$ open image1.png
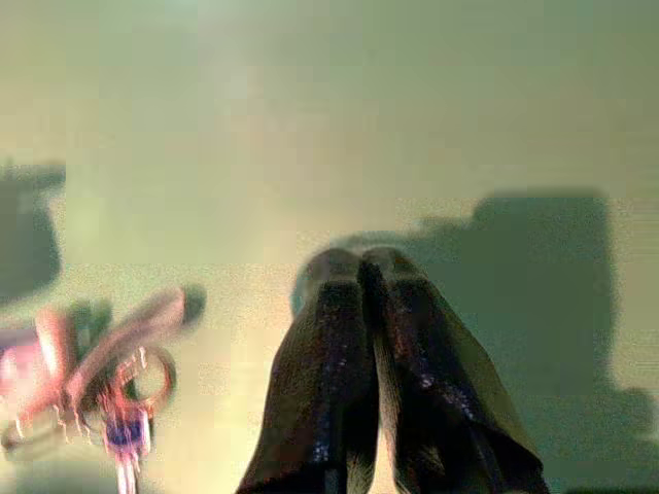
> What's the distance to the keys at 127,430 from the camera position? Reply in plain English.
15cm from the camera.
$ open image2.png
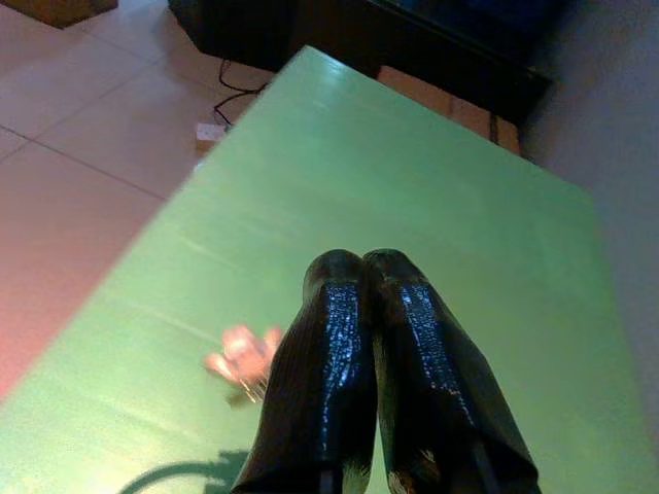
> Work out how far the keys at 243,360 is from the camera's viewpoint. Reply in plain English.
The depth is 25cm.
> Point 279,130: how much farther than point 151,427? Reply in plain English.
Around 20cm deeper.
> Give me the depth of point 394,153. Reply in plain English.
47cm, roughly.
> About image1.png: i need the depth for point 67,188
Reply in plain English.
About 19cm.
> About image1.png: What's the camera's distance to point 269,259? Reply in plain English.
Point 269,259 sits about 16cm away.
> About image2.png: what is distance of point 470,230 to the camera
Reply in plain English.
Estimated at 43cm.
